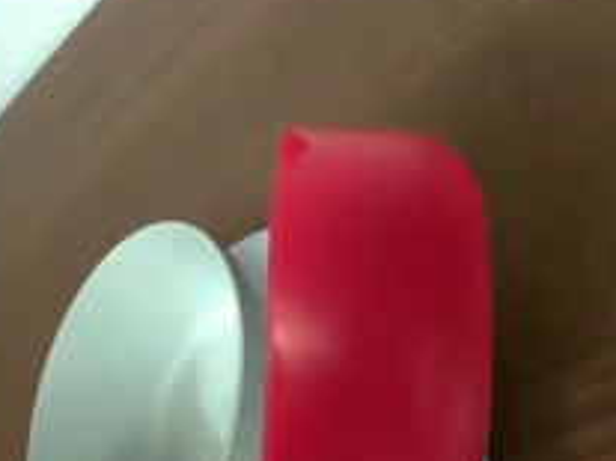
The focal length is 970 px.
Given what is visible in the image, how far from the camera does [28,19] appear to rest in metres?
0.659

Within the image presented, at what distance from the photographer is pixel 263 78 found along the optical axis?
1.521ft

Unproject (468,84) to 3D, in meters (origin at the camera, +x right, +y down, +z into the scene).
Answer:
(0.059, -0.053, 0.357)

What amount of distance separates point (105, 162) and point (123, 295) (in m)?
0.239

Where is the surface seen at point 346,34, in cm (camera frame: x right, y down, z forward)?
(1.7, -8.5, 42.4)

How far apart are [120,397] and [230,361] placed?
48 mm

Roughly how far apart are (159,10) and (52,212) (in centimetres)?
14.2

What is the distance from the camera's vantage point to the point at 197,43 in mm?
525

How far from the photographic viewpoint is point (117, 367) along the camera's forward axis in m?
0.354

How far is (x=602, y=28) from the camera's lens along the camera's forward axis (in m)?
0.318

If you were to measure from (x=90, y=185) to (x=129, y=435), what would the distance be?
0.247 metres

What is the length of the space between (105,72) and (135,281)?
0.299m

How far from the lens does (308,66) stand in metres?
0.438

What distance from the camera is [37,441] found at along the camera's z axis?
0.339m

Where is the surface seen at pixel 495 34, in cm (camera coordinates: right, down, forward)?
(6.8, -7.1, 35.4)

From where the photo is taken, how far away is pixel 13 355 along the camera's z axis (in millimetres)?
583

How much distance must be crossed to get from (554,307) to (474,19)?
0.408ft

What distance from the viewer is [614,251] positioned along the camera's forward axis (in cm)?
28.8
